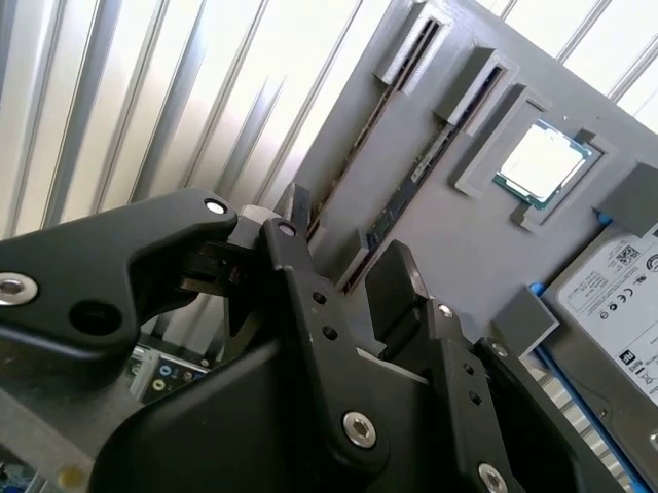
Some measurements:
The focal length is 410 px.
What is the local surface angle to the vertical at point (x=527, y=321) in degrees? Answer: about 2 degrees
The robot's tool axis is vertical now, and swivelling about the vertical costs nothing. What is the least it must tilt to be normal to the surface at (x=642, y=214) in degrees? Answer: about 86 degrees
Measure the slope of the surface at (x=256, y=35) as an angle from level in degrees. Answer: about 0 degrees
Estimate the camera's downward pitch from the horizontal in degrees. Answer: about 62 degrees
